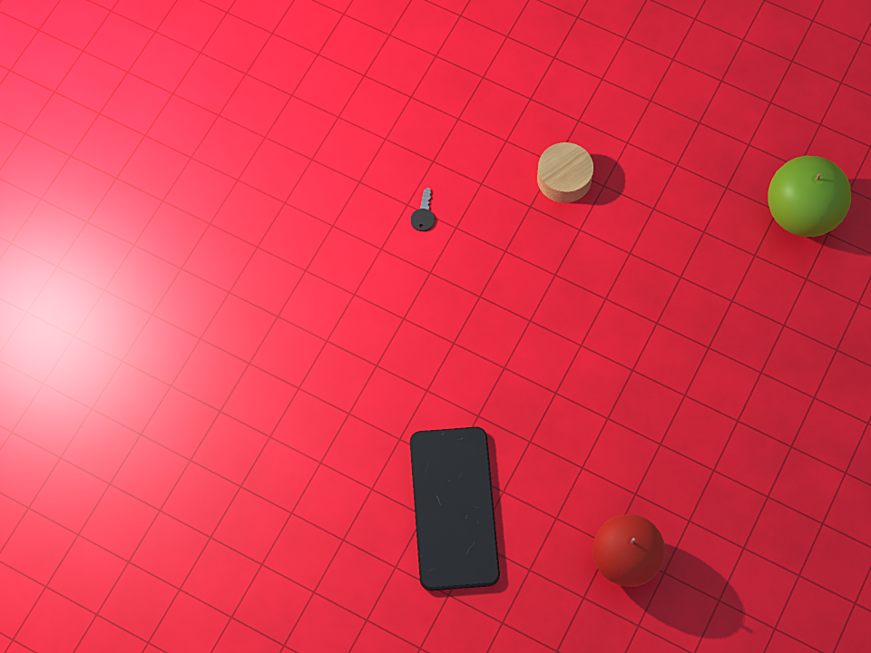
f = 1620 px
Q1. At what distance from the camera does the key at (x=423, y=214) appear? Measure in m. Leave out the unit.
A1. 1.56

Q2. Say the depth of the cylinder at (x=564, y=172). Measure in m. Leave out the unit.
A2. 1.55

Q3. From the camera, how far is pixel (x=446, y=579)? Measure in m. Leave out the unit.
A3. 1.42

Q4. distance camera the phone at (x=454, y=509)
Measure in m. Leave out the unit.
A4. 1.45

Q5. Estimate the distance that separates the cylinder at (x=564, y=172) and pixel (x=522, y=215). Measure in m. Leave out the unit.
A5. 0.06

Q6. Checking: how far is pixel (x=614, y=559) from my camera right now? Measure in m. Leave out the unit.
A6. 1.38

Q7. In this picture, how far from the camera is pixel (x=301, y=632)? Measure in m. Leave out the unit.
A7. 1.42

Q8. Work out how far the key at (x=423, y=214) is from the phone at (x=454, y=509). Measure in m. Leave out the unit.
A8. 0.30

